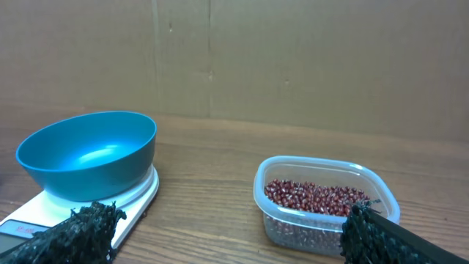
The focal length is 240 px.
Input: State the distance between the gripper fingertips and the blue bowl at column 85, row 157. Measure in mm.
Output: 365
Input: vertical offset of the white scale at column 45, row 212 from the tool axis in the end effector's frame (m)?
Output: down 0.149
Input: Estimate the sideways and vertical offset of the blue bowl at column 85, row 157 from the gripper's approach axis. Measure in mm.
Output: left 236, down 124
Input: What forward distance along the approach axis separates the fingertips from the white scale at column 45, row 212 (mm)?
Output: 157
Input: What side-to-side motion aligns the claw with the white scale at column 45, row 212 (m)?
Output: left 0.241
